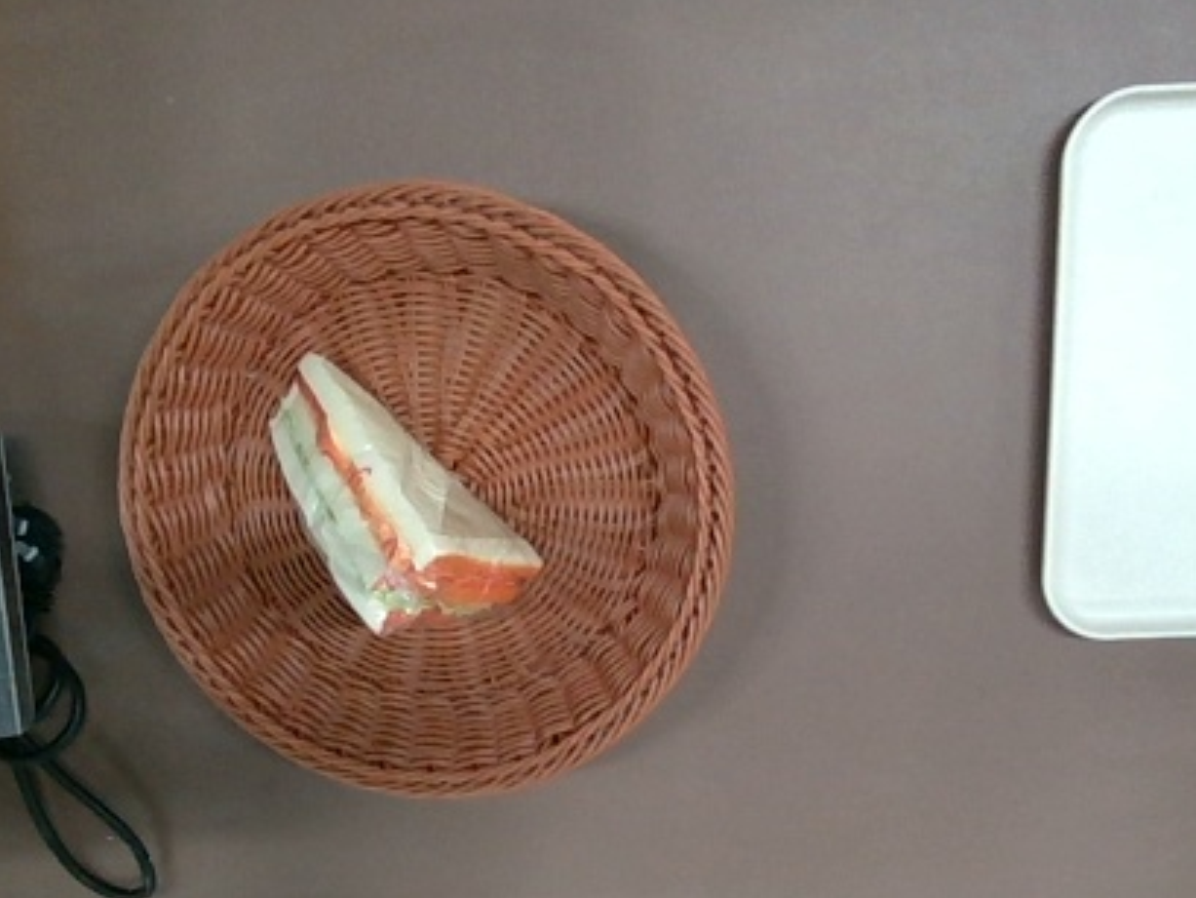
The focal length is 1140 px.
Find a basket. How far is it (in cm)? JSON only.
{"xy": [498, 331], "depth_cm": 55.3}
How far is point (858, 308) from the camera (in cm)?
55.7
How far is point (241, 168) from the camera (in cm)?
55.4
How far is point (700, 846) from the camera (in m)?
0.636
